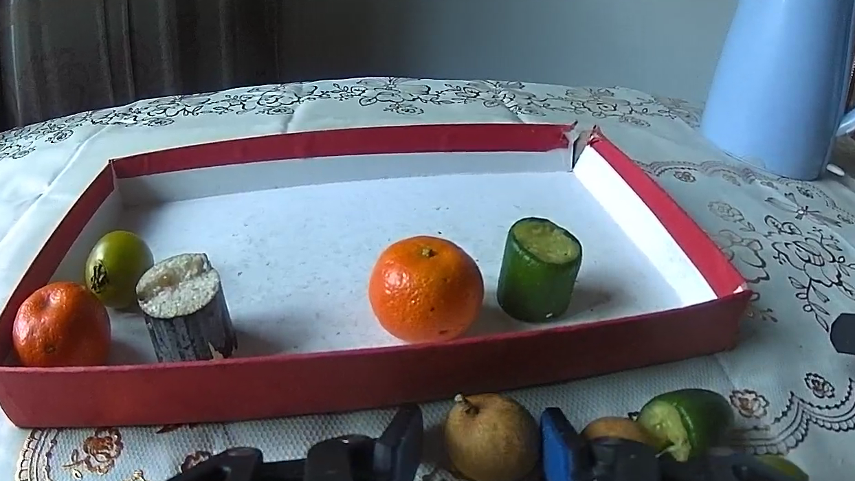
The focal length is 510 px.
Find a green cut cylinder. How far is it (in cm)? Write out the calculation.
Location: (540, 272)
Endpoints: (501, 263), (576, 278)
Span in the image = sqrt((576 - 501)^2 + (278 - 263)^2) = 76 px
Physical span ≈ 3.2 cm
Distance from the camera = focal length * physical span / span in the image = 510 * 3.2 / 76 = 21.5 cm
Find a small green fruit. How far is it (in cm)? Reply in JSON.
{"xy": [119, 269], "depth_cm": 17.8}
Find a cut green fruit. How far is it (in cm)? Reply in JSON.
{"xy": [684, 420], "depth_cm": 14.7}
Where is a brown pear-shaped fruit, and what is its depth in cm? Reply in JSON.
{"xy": [492, 440], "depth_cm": 14.0}
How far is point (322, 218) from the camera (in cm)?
26.8
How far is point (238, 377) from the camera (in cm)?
14.2
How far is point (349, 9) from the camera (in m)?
1.009
